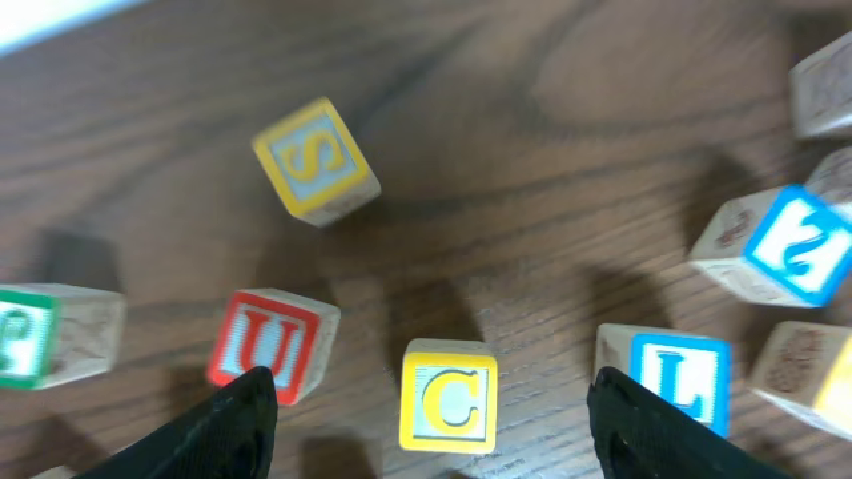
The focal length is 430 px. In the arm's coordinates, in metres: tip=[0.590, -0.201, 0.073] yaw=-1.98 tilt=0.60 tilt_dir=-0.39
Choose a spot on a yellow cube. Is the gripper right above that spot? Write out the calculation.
Yellow cube: at (447, 407)
Where the gripper would land: (426, 366)
Offset right in the picture: about 0.006 m
Offset up in the picture: about -0.012 m
Picture right, in the arm's axes = (cos(yaw), sin(yaw)) = (cos(-1.98), sin(-1.98)) = (-0.398, -0.917)
Picture up, in the arm's axes = (-sin(yaw), cos(yaw)) = (0.917, -0.398)
Move = offset right * picture right + offset up * picture up = 0.006 * (-0.398, -0.917) + (-0.012) * (0.917, -0.398) = (-0.013, -0.001) m
Target = tip + move = (0.590, -0.201) + (-0.013, -0.001) = (0.577, -0.202) m
Length of the move = sqrt((-0.013)^2 + (-0.001)^2) = 0.013 m
Lined up (within 0.02 m)? 0.013 < 0.02, so yes
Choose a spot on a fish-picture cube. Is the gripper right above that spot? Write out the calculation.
Fish-picture cube: at (774, 246)
Where the gripper would land: (426, 366)
Offset right in the picture: about 0.110 m
Offset up in the picture: about 0.039 m
Picture right, in the arm's axes = (cos(yaw), sin(yaw)) = (cos(-1.98), sin(-1.98)) = (-0.398, -0.917)
Picture up, in the arm's axes = (-sin(yaw), cos(yaw)) = (0.917, -0.398)
Move = offset right * picture right + offset up * picture up = 0.110 * (-0.398, -0.917) + 0.039 * (0.917, -0.398) = (-0.008, -0.116) m
Target = tip + move = (0.590, -0.201) + (-0.008, -0.116) = (0.582, -0.317) m
Length of the move = sqrt((-0.008)^2 + (-0.116)^2) = 0.116 m
Lined up (within 0.02 m)? 0.116 >= 0.02, so no
